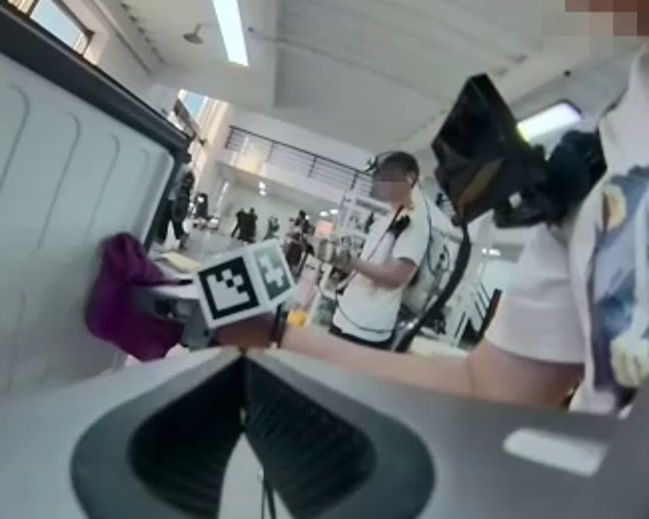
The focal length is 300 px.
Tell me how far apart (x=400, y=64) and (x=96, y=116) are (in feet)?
8.902

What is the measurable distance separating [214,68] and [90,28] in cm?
153.1

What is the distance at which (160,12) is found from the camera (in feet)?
6.511

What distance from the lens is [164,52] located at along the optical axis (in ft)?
9.066

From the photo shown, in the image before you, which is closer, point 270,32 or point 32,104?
point 32,104

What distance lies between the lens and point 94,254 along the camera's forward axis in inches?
10.46

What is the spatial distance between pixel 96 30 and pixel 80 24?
18.7 cm

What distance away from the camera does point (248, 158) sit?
3637 mm

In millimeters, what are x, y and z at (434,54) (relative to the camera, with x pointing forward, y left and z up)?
(2042, -937, 1513)

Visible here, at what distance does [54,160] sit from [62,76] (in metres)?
0.072

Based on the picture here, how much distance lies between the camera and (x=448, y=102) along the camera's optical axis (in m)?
2.652

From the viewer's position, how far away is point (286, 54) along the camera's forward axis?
96.82 inches

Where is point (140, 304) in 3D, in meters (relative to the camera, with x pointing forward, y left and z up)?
(0.313, 0.212, -0.061)

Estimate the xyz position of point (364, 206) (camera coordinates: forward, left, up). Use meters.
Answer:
(3.751, -0.502, 0.639)

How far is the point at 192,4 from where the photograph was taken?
186.4 cm

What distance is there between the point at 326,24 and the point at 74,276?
2520 millimetres

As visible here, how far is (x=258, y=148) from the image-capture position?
364.9 centimetres

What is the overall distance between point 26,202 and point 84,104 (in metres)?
0.099

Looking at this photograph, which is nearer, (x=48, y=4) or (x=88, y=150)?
(x=88, y=150)

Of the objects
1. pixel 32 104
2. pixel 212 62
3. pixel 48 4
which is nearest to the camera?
pixel 32 104

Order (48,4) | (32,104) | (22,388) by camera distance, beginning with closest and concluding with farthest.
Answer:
(32,104), (22,388), (48,4)

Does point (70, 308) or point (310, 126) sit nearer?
point (70, 308)

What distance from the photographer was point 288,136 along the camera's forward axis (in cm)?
373.1
